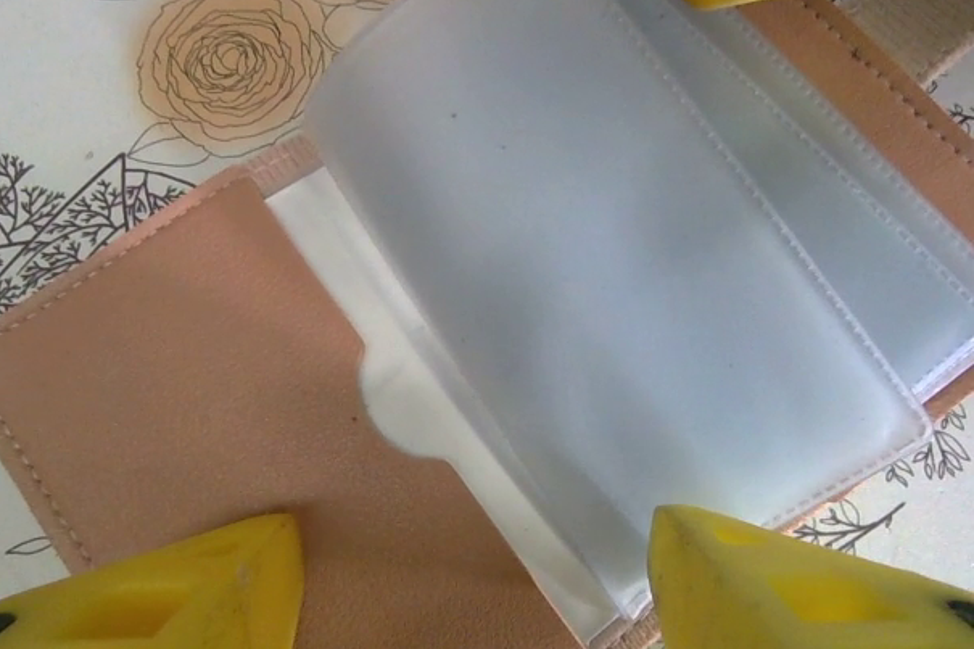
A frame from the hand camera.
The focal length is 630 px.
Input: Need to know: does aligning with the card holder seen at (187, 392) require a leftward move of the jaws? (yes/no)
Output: Yes.
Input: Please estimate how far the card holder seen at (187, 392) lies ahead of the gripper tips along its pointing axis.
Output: Along where the gripper points, the separation between its tips and the card holder seen at (187, 392) is 16 millimeters.
